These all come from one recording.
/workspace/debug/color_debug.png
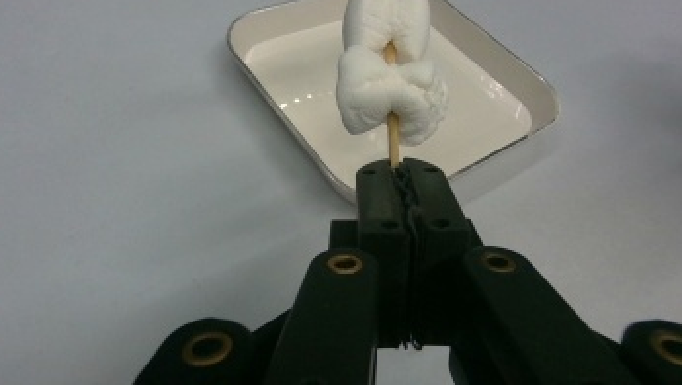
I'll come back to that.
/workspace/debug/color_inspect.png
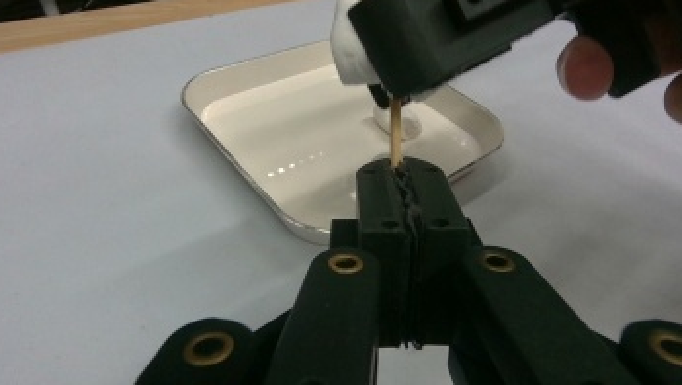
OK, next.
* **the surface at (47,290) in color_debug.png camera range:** 16.1 cm
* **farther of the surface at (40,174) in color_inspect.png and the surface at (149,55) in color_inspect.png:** the surface at (149,55) in color_inspect.png
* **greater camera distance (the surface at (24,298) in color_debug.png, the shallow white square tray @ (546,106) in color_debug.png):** the shallow white square tray @ (546,106) in color_debug.png
